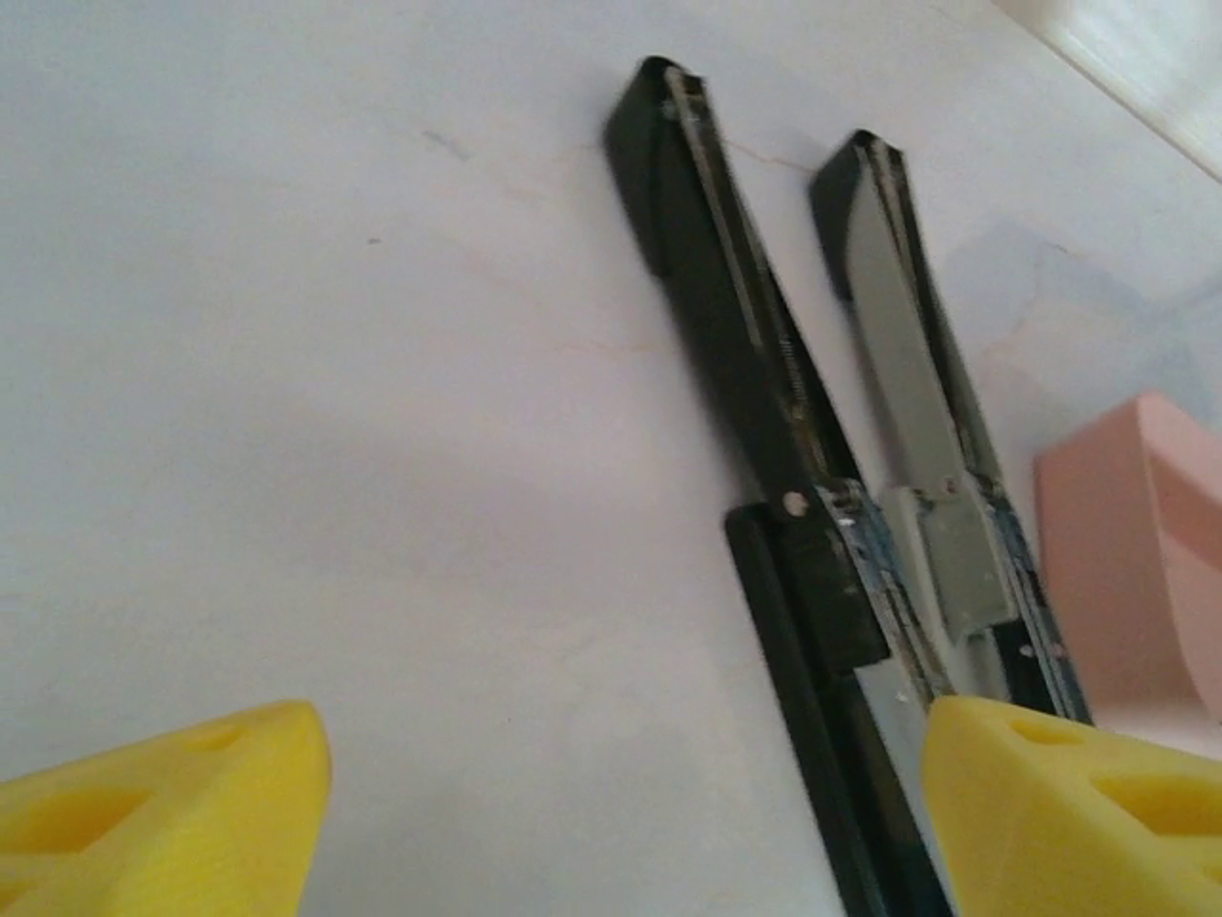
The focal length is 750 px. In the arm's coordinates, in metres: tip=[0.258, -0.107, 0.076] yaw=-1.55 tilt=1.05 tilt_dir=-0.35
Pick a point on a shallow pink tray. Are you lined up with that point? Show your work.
Shallow pink tray: at (1131, 491)
Going straight down, the gripper lands at: (449, 779)
Offset right in the picture: about 0.212 m
Offset up in the picture: about 0.092 m
Picture right, in the arm's axes = (cos(yaw), sin(yaw)) = (cos(-1.55), sin(-1.55)) = (0.021, -1.000)
Picture up, in the arm's axes = (-sin(yaw), cos(yaw)) = (1.000, 0.021)
Move = offset right * picture right + offset up * picture up = 0.212 * (0.021, -1.000) + 0.092 * (1.000, 0.021) = (0.096, -0.210) m
Target = tip + move = (0.258, -0.107) + (0.096, -0.210) = (0.354, -0.317) m
Length of the move = sqrt(0.096^2 + (-0.210)^2) = 0.231 m
Lined up (within 0.02 m)? 0.231 >= 0.02, so no
